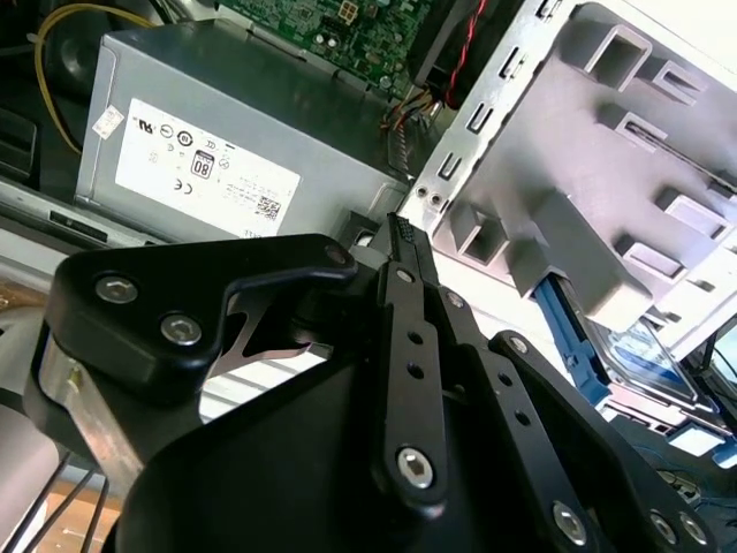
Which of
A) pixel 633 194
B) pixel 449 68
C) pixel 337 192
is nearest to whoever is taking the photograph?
pixel 449 68

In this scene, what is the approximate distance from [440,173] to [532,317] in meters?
0.291

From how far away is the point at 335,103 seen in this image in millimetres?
265

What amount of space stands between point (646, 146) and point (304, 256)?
30.9 cm

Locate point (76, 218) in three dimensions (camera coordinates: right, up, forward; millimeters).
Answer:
(-136, 26, 211)

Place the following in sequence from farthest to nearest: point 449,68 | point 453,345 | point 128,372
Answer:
point 449,68
point 453,345
point 128,372

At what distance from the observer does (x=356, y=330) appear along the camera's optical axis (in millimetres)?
110

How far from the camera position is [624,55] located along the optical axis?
28.2 cm

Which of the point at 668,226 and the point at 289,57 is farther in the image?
the point at 668,226

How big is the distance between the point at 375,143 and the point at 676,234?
29.0cm

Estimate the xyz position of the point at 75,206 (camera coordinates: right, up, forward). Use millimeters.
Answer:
(-138, 32, 213)

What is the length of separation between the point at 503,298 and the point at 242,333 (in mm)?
365

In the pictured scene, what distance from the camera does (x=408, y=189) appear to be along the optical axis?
206 millimetres

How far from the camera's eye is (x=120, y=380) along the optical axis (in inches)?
2.78

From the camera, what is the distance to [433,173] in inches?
7.42

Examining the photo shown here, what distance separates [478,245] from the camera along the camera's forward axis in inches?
14.41

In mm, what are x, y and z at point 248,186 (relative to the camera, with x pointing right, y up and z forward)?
(-55, 40, 209)

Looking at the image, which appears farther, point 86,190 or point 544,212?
point 544,212

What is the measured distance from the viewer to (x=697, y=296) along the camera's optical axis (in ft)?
1.367

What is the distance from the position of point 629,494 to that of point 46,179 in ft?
0.887

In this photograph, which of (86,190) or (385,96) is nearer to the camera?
(86,190)

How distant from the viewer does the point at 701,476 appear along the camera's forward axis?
182.8 cm

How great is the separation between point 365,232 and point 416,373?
128mm
